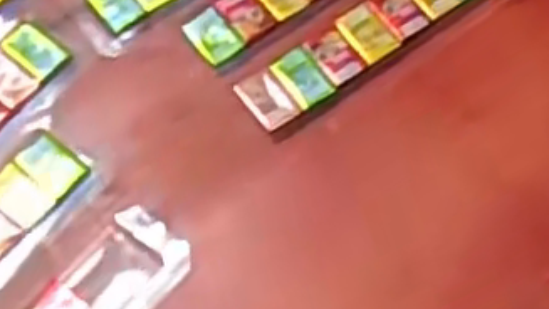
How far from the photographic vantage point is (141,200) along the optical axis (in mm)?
419

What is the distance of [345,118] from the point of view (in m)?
0.432

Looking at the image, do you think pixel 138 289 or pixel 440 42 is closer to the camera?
pixel 138 289

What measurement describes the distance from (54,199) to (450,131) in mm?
160

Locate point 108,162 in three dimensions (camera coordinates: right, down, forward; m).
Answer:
(-0.067, 0.003, 0.426)

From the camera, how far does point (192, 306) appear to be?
39.8 centimetres

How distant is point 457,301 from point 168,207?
11.7 cm

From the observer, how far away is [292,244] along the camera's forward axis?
410 millimetres

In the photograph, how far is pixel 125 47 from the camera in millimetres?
444

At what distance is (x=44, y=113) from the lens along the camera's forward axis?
0.432 metres

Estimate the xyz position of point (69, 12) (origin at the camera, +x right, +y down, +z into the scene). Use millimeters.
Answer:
(-89, -62, 458)

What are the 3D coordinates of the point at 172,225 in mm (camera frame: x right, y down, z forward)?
(-40, 28, 412)

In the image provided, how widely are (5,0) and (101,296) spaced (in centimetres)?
14.1

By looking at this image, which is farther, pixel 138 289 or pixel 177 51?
pixel 177 51

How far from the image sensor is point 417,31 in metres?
0.440

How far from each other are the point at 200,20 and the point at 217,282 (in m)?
0.113

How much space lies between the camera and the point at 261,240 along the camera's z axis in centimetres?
41.0

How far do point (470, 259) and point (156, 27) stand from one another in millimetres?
162

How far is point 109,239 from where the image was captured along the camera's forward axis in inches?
16.09

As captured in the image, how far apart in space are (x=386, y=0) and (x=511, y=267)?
0.405ft
